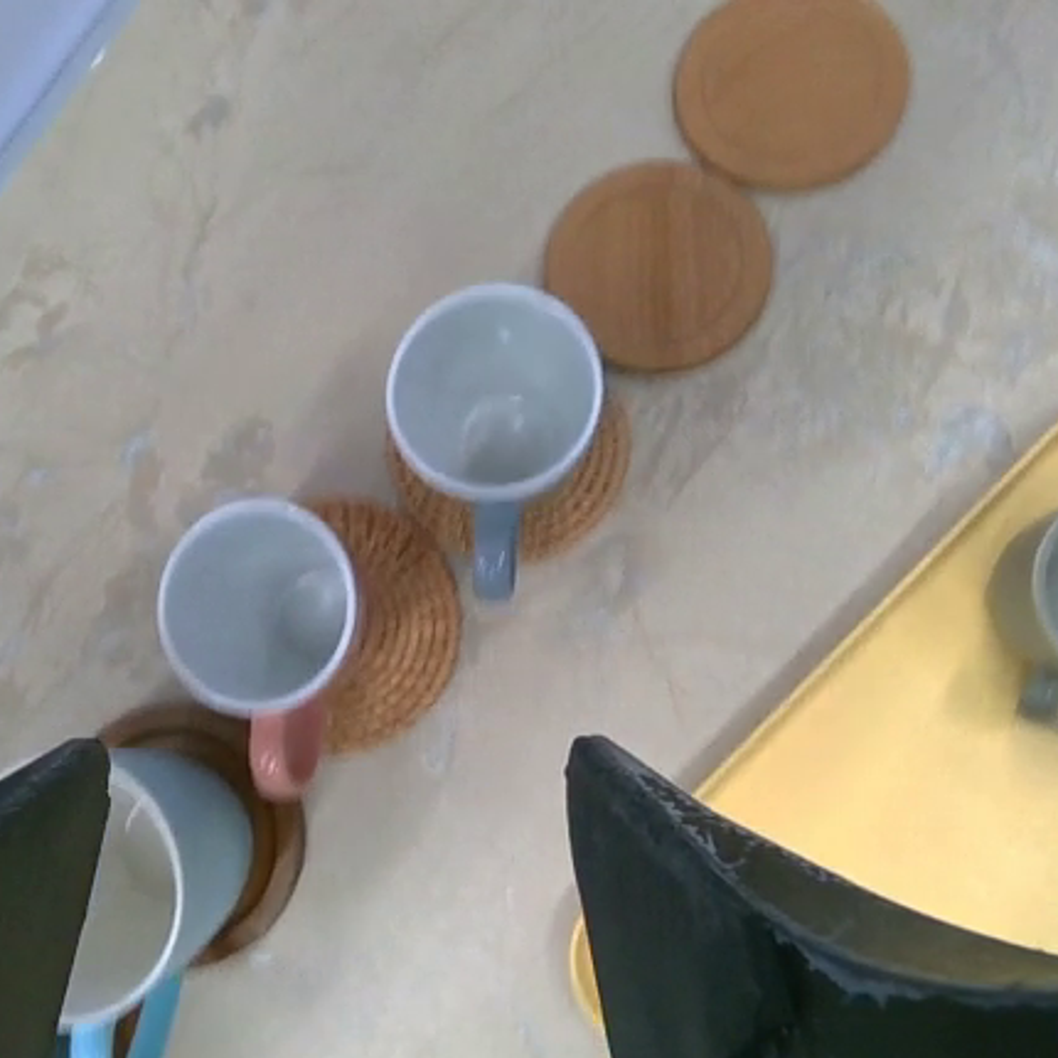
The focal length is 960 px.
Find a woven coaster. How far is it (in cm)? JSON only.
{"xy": [402, 665], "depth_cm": 39.0}
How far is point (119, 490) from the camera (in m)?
0.428
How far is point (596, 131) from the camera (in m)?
0.404
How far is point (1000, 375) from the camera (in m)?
0.364
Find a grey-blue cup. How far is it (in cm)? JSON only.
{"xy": [493, 375], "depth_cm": 33.8}
